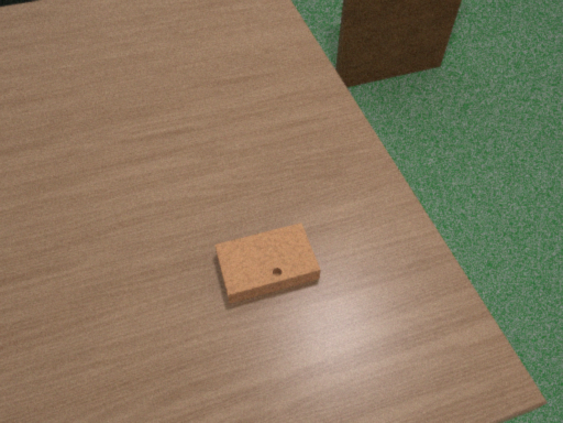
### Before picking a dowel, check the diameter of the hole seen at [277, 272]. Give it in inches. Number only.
0.4

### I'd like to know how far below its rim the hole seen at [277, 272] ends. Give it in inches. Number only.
0.3

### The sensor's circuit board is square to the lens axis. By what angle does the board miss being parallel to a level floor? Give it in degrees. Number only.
36

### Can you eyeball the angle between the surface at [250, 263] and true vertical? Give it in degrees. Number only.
90

